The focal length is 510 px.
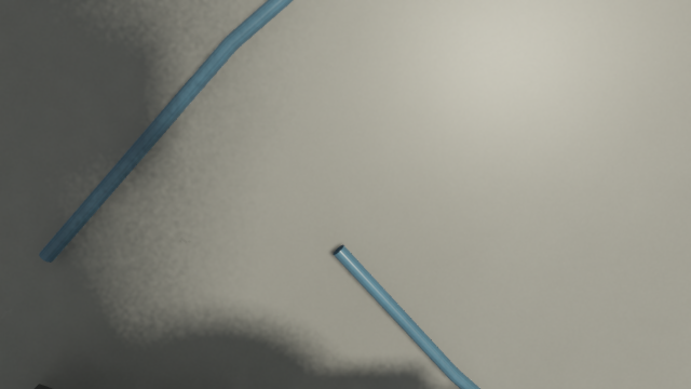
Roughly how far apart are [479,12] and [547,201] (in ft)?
0.170

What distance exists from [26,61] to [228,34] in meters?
0.049

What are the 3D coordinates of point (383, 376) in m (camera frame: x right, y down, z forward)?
(0.011, 0.052, 0.145)

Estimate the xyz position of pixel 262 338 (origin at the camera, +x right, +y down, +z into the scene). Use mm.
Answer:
(-23, 40, 141)

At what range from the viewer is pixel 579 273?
14.0 centimetres

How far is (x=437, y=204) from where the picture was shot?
13.4 cm

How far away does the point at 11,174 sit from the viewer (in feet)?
0.422

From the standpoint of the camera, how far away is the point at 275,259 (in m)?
0.136

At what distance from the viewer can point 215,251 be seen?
135mm

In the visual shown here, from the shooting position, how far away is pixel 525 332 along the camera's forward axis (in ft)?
0.471

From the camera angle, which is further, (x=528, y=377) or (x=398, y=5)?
(x=528, y=377)

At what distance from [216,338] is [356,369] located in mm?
40

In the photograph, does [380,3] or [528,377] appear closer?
[380,3]

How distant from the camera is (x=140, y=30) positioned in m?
0.122

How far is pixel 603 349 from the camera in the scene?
0.478 feet

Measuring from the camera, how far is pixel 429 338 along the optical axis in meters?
0.140

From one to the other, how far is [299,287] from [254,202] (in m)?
0.026

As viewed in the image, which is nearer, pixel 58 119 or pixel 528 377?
pixel 58 119

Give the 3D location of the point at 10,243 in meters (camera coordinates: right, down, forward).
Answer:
(-0.087, 0.013, 0.133)

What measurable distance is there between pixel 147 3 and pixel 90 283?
0.074m

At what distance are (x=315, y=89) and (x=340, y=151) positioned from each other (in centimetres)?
1.7
